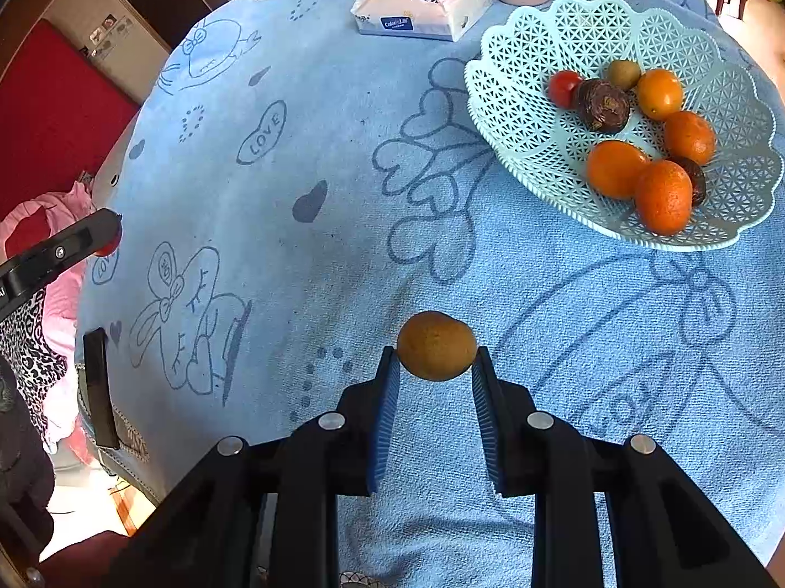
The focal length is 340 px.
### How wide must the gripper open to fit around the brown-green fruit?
Around 2.6cm

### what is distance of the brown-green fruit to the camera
Around 10.5cm

